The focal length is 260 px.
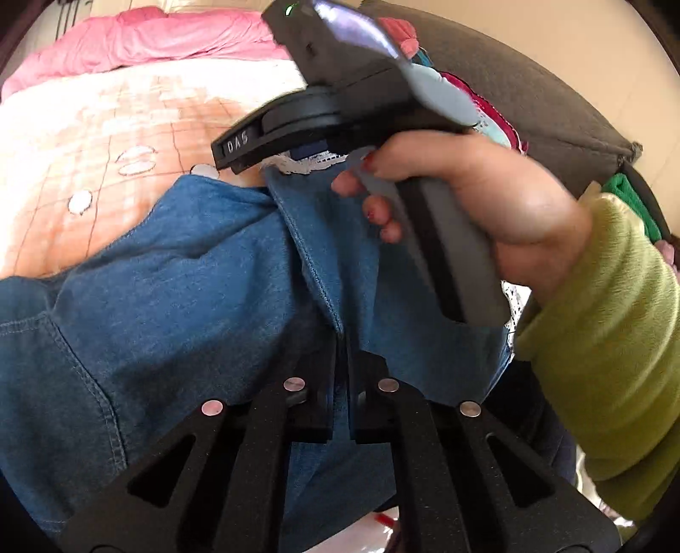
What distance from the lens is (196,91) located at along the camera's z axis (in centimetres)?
28.2

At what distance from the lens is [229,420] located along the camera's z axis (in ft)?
0.201

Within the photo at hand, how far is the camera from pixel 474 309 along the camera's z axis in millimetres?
112

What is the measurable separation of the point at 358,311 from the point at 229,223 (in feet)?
0.300

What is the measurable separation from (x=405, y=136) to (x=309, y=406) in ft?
0.333

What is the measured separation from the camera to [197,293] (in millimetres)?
109

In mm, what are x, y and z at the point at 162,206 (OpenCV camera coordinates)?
(-107, -39, 129)

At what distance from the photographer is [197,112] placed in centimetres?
24.3

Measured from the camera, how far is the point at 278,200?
0.155 metres

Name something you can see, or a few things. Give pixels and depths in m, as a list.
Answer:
- grey headboard (531, 93): 0.807 m

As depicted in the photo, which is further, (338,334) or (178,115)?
(178,115)

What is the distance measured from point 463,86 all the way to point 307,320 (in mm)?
1224

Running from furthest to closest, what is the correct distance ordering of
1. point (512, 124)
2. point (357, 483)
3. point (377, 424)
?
1. point (512, 124)
2. point (357, 483)
3. point (377, 424)

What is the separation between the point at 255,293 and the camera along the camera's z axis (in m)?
0.126

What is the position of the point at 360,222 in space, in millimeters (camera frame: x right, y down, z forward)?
(13, -32, 165)

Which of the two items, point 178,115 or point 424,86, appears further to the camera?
point 178,115

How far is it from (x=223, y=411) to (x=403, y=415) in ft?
0.166

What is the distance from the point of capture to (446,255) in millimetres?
109
